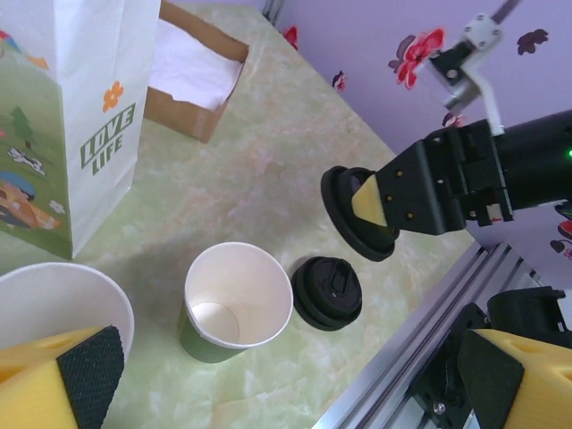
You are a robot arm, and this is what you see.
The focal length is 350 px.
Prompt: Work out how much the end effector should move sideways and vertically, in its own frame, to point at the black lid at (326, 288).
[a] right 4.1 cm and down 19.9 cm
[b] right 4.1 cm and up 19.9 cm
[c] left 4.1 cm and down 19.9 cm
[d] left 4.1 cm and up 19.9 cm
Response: a

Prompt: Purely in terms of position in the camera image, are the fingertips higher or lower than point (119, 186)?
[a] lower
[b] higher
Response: a

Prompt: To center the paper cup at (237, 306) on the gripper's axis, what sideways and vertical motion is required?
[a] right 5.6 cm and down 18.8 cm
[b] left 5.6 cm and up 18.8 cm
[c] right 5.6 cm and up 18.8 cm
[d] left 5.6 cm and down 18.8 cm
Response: d

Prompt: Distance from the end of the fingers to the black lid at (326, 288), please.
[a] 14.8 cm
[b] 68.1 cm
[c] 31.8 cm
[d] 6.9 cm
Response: c

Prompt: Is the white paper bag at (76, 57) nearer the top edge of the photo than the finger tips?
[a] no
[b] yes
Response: b

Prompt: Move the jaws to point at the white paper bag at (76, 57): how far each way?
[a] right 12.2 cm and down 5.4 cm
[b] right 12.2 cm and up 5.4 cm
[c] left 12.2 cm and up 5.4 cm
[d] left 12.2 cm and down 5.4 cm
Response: c

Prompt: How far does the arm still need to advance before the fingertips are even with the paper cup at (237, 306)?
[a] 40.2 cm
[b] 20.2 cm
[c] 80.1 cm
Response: b

